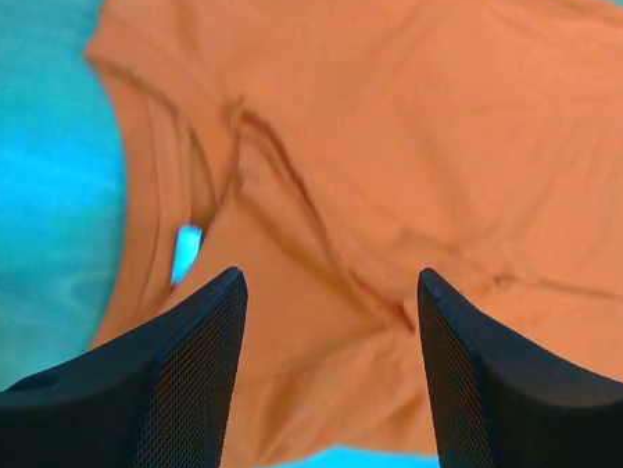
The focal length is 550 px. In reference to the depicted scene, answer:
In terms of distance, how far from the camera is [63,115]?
26.9cm

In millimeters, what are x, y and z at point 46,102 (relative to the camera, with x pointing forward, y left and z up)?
(266, 127, 63)

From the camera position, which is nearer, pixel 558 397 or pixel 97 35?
pixel 558 397

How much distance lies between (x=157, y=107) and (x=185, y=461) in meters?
0.218

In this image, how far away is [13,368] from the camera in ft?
0.878

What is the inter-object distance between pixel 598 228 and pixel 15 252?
35.6cm

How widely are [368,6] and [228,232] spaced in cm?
15.5

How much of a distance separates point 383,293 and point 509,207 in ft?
0.371

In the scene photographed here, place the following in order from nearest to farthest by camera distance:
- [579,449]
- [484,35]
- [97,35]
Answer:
[579,449]
[97,35]
[484,35]

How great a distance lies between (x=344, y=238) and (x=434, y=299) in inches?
6.95

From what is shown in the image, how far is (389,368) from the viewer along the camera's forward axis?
0.322m

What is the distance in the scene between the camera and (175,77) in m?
0.282

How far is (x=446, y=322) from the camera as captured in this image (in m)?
0.103

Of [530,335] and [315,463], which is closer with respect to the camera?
[315,463]

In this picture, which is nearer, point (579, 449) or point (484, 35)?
point (579, 449)

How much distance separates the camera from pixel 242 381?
29.6 centimetres

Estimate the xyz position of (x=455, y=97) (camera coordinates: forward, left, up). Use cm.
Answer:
(33.1, -9.0, 8.5)

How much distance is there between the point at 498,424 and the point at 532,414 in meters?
0.013

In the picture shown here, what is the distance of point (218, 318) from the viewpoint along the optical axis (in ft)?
0.387

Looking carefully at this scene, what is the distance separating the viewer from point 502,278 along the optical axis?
1.133 ft

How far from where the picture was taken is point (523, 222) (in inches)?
13.73

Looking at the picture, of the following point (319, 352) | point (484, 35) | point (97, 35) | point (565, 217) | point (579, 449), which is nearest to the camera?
point (579, 449)

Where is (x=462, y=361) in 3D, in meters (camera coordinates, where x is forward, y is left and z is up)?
(0.087, -0.024, -0.021)
